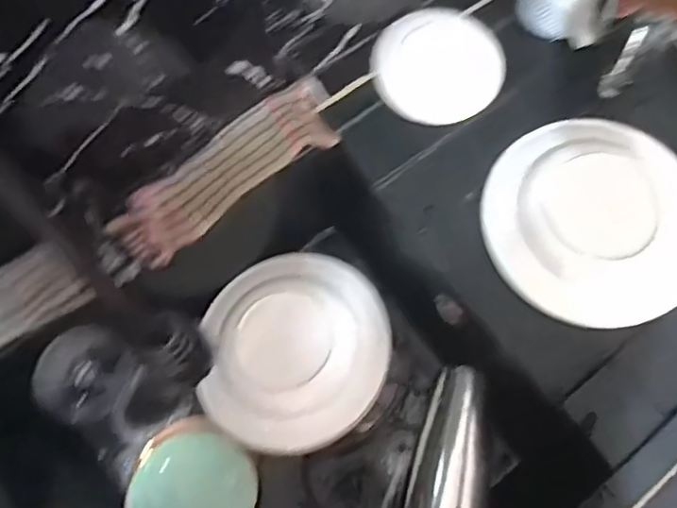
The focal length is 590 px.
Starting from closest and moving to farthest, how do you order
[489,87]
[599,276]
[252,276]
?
[599,276] < [489,87] < [252,276]

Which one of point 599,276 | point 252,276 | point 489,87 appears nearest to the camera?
point 599,276

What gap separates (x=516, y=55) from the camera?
736mm

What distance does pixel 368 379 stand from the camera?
0.666 meters

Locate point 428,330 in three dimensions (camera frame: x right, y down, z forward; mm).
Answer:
(106, 90, 696)

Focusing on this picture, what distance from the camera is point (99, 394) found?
1.772 feet

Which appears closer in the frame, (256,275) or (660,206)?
(660,206)

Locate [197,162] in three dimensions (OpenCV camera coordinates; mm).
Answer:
(-146, -95, 627)

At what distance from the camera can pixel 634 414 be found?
545 millimetres

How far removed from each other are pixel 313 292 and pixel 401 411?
0.184 m

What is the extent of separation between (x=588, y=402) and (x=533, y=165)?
0.802 ft

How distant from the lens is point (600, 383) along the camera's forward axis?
0.554 m

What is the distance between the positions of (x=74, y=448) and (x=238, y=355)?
0.208 m

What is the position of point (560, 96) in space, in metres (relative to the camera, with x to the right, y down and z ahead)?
(0.279, -0.198, 0.729)

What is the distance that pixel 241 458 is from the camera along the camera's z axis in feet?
2.226

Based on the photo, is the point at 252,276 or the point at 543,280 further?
the point at 252,276

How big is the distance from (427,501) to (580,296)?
25.2cm

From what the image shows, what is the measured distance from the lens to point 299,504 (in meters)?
0.778

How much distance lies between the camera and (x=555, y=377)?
1.859ft

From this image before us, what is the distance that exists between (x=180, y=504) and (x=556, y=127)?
1.910 ft

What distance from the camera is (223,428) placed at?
2.230ft

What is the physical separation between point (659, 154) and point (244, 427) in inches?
21.14

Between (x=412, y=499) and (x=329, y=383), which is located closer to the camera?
(x=412, y=499)
